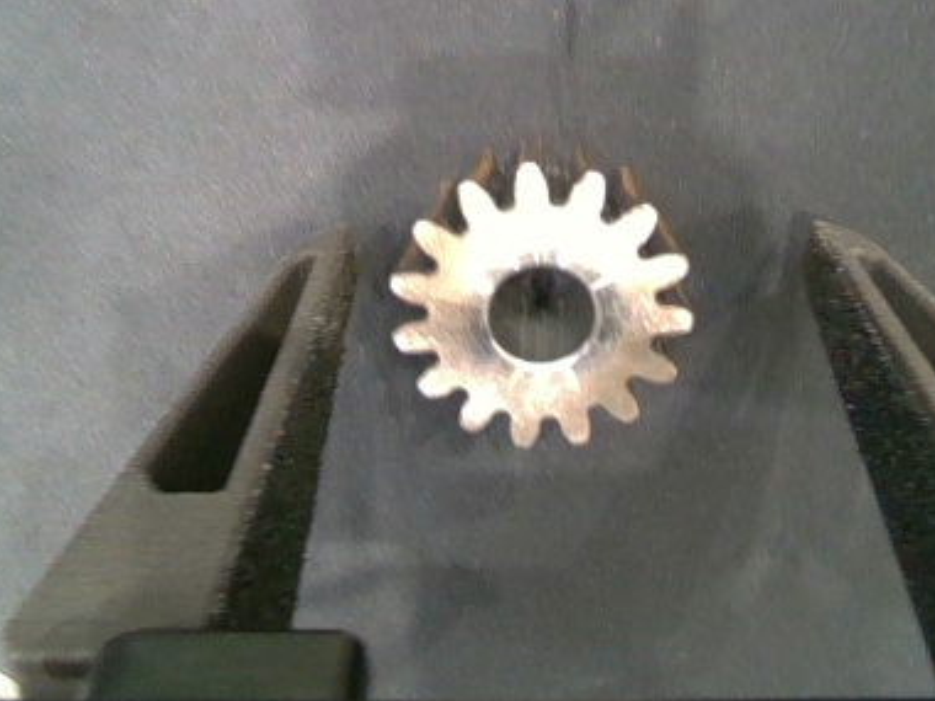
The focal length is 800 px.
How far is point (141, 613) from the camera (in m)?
0.065
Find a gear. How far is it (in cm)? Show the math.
Position in the image: (540, 237)
Edge pixels: (536, 162), (547, 416)
Size in the image = √((547 - 536)² + (416 - 162)²) = 254 px
Actual size ≈ 3.6 cm
Depth = focal length · actual size / size in the image = 800 · 3.6 / 254 = 11.3 cm
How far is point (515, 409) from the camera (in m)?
0.114
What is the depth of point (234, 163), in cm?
12.9
